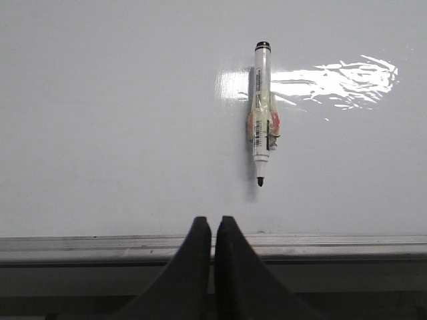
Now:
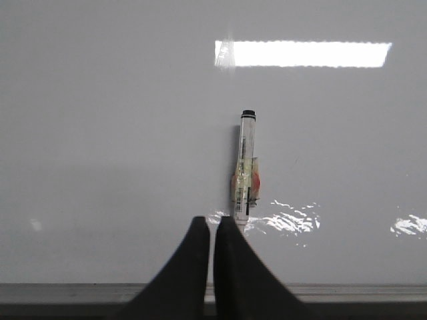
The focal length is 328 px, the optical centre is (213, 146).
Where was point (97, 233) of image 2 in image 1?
[99, 180]
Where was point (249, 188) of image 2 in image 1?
[268, 121]
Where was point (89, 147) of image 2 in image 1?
[91, 91]
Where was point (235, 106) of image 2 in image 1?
[247, 47]
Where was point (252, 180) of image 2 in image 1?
[271, 114]
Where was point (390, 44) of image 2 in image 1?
out of view
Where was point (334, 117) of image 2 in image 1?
[356, 54]
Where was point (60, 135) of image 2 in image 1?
[60, 80]
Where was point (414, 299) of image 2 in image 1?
out of view
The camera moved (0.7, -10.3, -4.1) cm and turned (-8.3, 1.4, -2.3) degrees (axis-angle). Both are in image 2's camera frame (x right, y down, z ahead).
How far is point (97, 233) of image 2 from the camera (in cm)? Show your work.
Match in image 1: (99, 180)
Lens distortion: small
With the camera's turn undone = (99, 180) rotated by (8.3, -1.4, 2.3) degrees = (90, 128)
Shift in y = 128 - 233 = -105 px
Pixels from centre = 128 - 146 = -18 px
Depth = (focal length * move down - pixels from centre * move ahead) / shift = (328 * (-10.3) - (-18) * (-4.1)) / (-105) = (-3378.4 - 73.8) / (-105) = -3452.2 / (-105) = 32.9 cm
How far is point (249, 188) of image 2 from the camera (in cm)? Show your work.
Match in image 1: (268, 121)
Lens distortion: small
With the camera's turn undone = (268, 121) rotated by (8.3, -1.4, 2.3) degrees = (263, 75)
Shift in y = 75 - 188 = -113 px
Pixels from centre = 75 - 146 = -71 px
Depth = (focal length * move down - pixels from centre * move ahead) / shift = (328 * (-10.3) - (-71) * (-4.1)) / (-113) = (-3378.4 - 291.1) / (-113) = -3669.5 / (-113) = 32.5 cm
